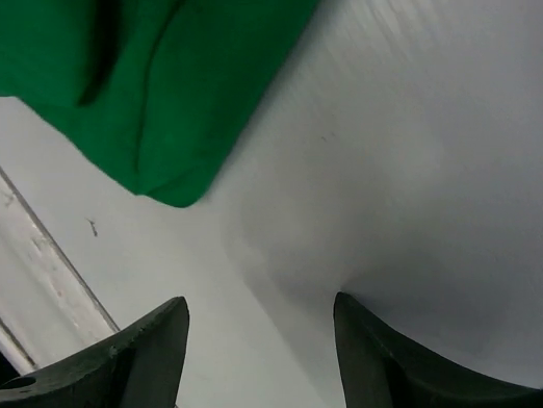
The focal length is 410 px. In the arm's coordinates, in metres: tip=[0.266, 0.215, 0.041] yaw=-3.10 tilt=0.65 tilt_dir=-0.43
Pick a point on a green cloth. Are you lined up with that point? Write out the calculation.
Green cloth: pixel (154, 83)
Going straight down, the gripper lands at: (290, 276)
Error right in the picture ≈ -0.042 m
Error up in the picture ≈ 0.071 m
Picture right, in the arm's axes = (cos(yaw), sin(yaw)) = (cos(-3.10), sin(-3.10)) = (-0.999, -0.042)
Picture up, in the arm's axes = (-sin(yaw), cos(yaw)) = (0.042, -0.999)
Move = error right × picture right + error up × picture up = -0.042 × (-0.999, -0.042) + 0.071 × (0.042, -0.999) = (0.045, -0.069) m
New position = tip + move = (0.266, 0.215) + (0.045, -0.069) = (0.311, 0.146) m
Length of the move = √(0.045² + (-0.069)²) = 0.082 m
Lined up (within 0.02 m)? 0.082 ≥ 0.02, so no
